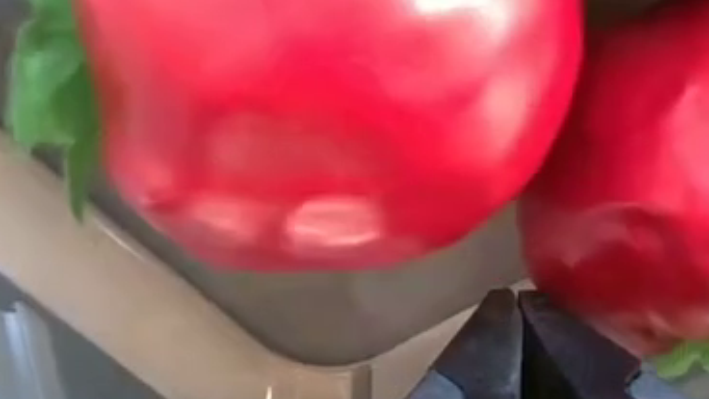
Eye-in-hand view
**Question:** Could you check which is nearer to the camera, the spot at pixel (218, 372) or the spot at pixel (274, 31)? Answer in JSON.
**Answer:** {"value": "spot at pixel (274, 31)"}

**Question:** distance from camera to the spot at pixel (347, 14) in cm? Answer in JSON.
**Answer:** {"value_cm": 6.8}

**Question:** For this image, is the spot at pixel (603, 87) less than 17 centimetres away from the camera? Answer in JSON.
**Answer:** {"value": true}

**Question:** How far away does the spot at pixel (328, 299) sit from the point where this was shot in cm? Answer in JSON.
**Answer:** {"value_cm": 16.4}

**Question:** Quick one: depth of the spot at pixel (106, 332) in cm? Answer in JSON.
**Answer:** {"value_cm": 17.6}

